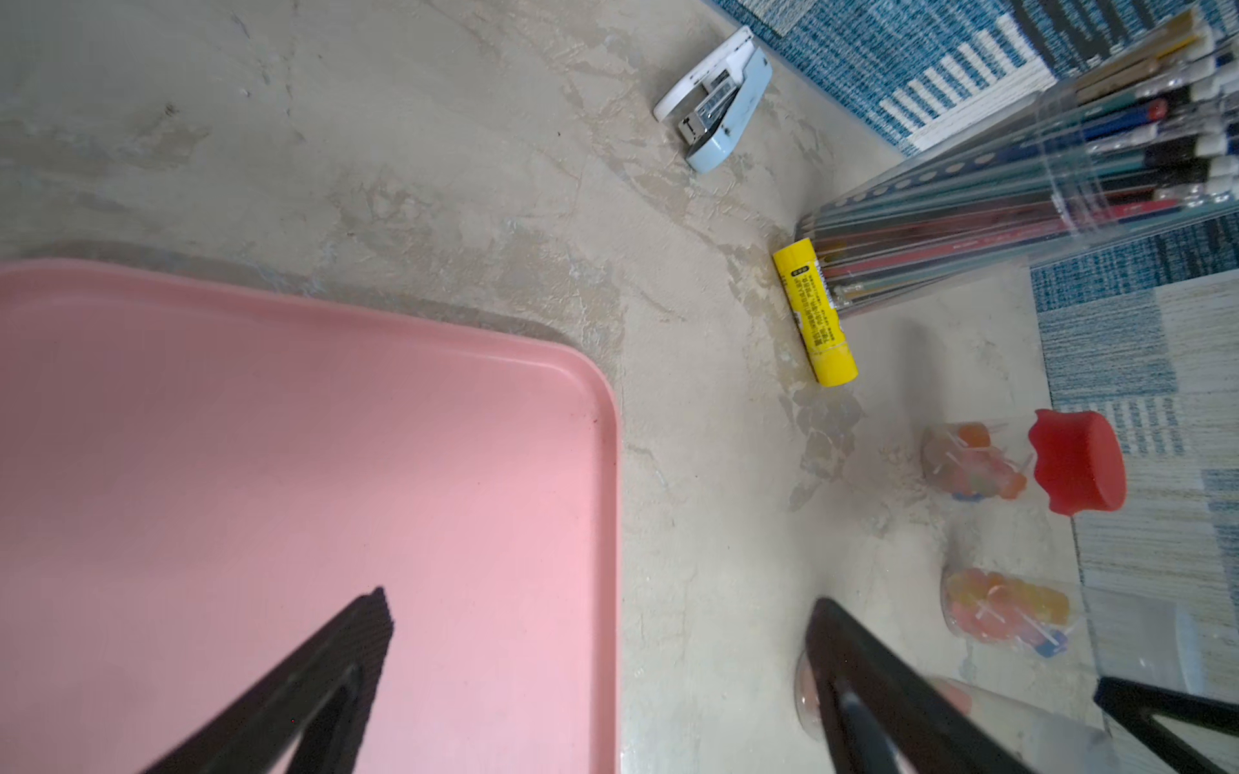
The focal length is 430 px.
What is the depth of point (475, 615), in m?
0.167
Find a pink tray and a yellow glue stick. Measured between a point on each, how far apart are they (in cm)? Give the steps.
Pink tray: at (260, 455), depth ~ 14.2 cm
Yellow glue stick: at (815, 313), depth ~ 29.4 cm
Offset in the image plane ~ 26.5 cm
Depth offset = 29.4 - 14.2 = 15.2 cm
Total distance = sqrt(offset in the image plane**2 + depth offset**2) = sqrt(26.5**2 + 15.2**2) = 30.5 cm
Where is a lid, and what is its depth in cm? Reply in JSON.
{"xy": [1077, 471], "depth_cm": 29.4}
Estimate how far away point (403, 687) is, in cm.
15.2
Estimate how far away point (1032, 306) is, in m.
0.586
